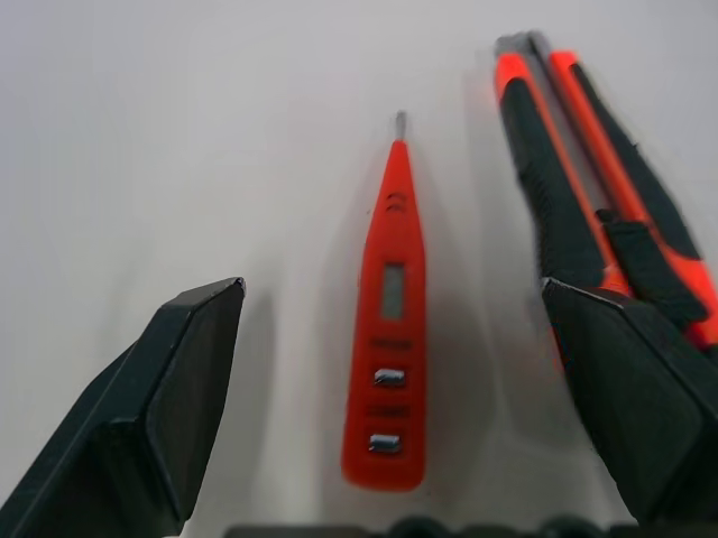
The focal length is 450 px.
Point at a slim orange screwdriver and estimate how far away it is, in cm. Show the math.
Pixel: (387, 337)
Endpoints: (355, 312), (425, 316)
Apparent span = √((425 − 355)² + (316 − 312)²) = 70 px
True span ≈ 1.6 cm
Depth = focal length × true span / apparent span = 450 × 1.6 / 70 = 10.3 cm
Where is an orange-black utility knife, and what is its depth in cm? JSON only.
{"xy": [596, 191], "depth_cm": 12.8}
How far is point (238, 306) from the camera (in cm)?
10.1
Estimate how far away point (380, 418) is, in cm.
9.3
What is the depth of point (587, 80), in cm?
14.3
